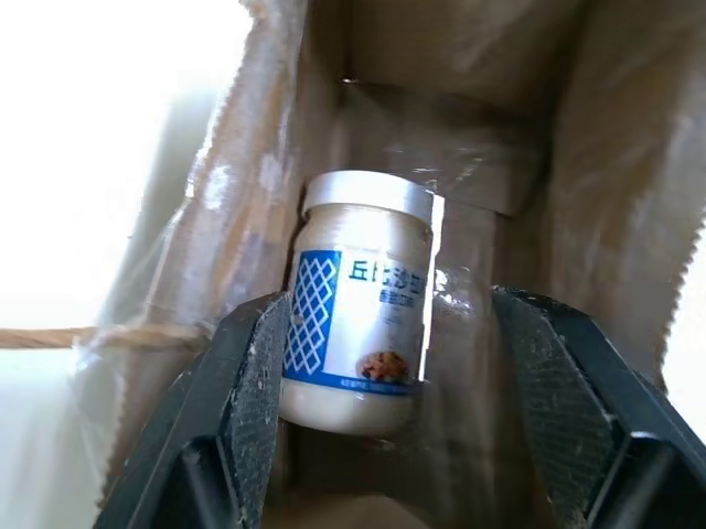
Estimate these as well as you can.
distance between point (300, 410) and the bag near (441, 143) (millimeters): 103
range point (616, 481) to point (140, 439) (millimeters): 67
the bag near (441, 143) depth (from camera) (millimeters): 156
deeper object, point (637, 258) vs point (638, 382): point (637, 258)
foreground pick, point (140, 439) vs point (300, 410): point (140, 439)
